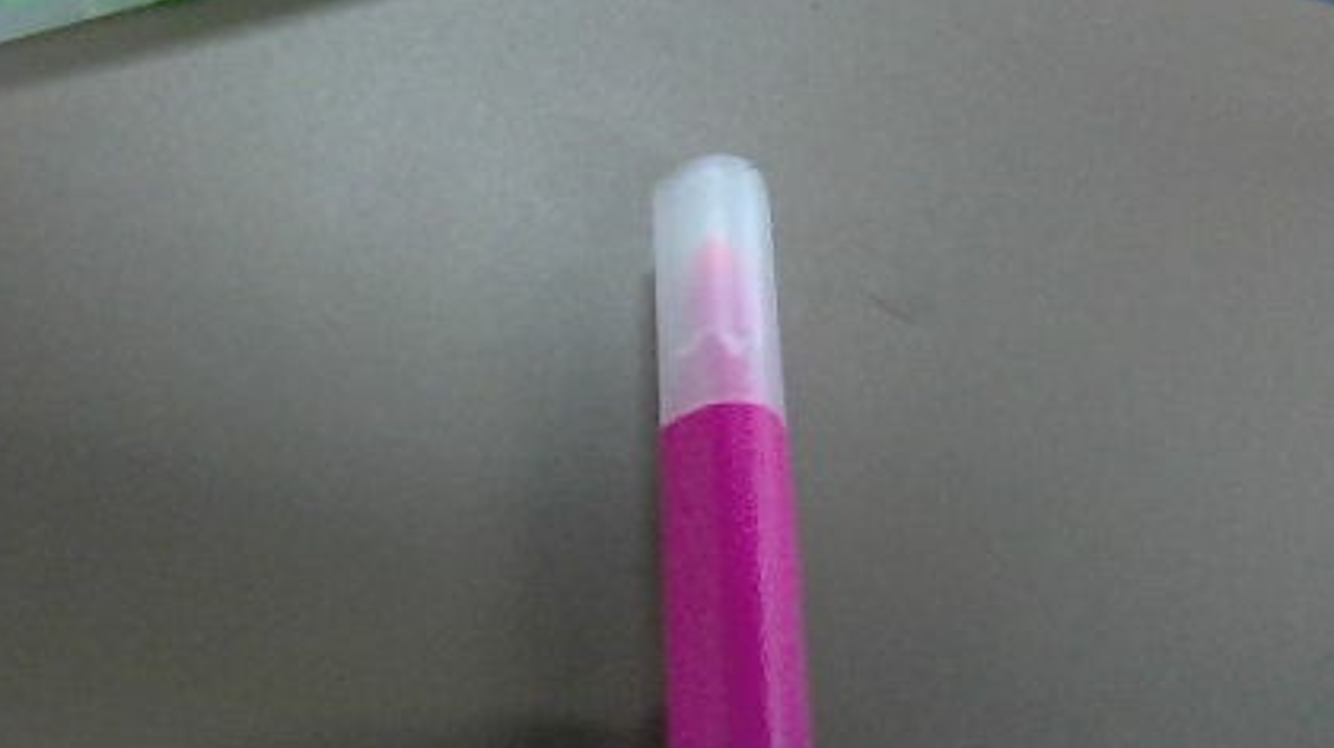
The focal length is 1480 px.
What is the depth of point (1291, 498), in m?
0.20
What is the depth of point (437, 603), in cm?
17.7
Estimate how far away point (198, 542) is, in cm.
17.8
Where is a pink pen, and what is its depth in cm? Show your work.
Position in the image: (727, 545)
Edges: (666, 643), (799, 633)
Span in the image = √((799 - 666)² + (643 - 633)²) = 133 px
Physical span ≈ 1.4 cm
Distance from the camera = focal length · physical span / span in the image = 1480 · 1.4 / 133 = 15.6 cm
